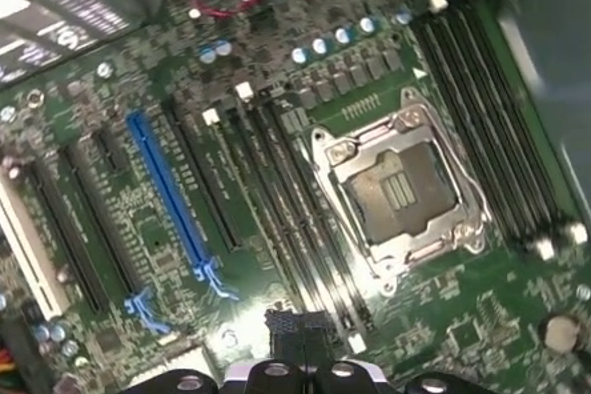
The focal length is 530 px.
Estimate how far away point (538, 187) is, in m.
0.30
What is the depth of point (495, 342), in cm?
30.4
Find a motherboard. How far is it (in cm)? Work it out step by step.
Pixel: (330, 149)
Opposite edges: (28, 326), (526, 97)
Size in the image = √((526 − 28)² + (326 − 97)²) = 548 px
Actual size ≈ 31.2 cm
Depth = focal length × actual size ÷ size in the image = 530 × 31.2 ÷ 548 = 30.2 cm
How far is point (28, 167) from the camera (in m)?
0.28
